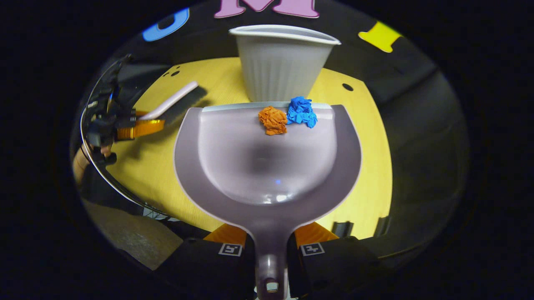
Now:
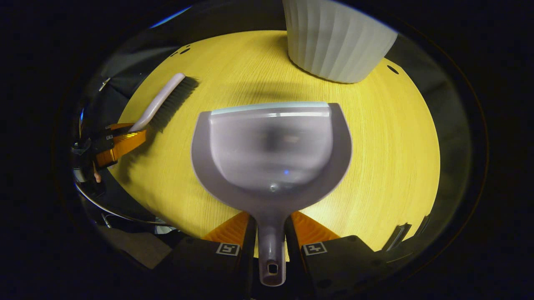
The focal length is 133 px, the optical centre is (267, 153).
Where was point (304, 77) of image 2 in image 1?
hidden
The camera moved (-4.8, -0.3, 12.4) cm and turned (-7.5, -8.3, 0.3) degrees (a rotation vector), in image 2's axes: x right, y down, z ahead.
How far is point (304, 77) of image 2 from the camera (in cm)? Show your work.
Same point in image 1: hidden, so can't triangulate
Estimated depth ≈ 19.2 cm
